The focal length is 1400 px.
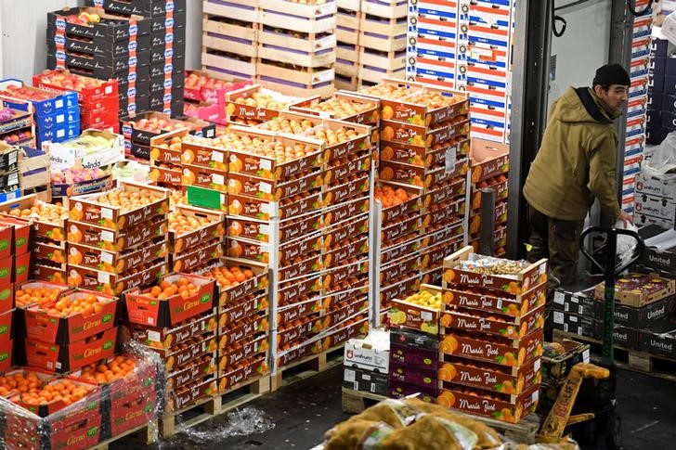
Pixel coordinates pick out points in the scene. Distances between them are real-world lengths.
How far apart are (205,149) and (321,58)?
5629 mm

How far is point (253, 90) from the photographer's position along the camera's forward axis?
1295 centimetres

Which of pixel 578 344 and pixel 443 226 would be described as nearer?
pixel 578 344

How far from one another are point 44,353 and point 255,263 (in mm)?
1896

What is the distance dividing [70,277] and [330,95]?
23.5 feet

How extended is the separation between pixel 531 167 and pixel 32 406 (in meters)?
4.90

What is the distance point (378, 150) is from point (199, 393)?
3.01 metres

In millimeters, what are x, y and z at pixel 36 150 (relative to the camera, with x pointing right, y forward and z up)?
(-2750, 12766, 678)

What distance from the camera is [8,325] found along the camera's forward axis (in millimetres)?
9742

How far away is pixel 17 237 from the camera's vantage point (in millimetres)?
9984

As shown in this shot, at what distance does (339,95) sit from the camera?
1255 centimetres

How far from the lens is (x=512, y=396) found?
32.6 feet

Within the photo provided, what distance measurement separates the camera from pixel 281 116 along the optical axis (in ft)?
39.3

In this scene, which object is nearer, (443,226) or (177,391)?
(177,391)

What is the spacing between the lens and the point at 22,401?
369 inches

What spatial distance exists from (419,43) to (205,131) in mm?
2519

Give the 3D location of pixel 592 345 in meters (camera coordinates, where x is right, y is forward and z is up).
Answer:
(2.19, 12.03, -1.04)

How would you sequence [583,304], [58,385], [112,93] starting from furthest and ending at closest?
[112,93], [583,304], [58,385]

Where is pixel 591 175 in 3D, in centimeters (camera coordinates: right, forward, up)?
(208, 1151, 40)

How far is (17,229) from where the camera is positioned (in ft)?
32.8

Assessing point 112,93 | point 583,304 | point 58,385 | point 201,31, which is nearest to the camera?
point 58,385

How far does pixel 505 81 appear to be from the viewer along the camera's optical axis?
14258 millimetres
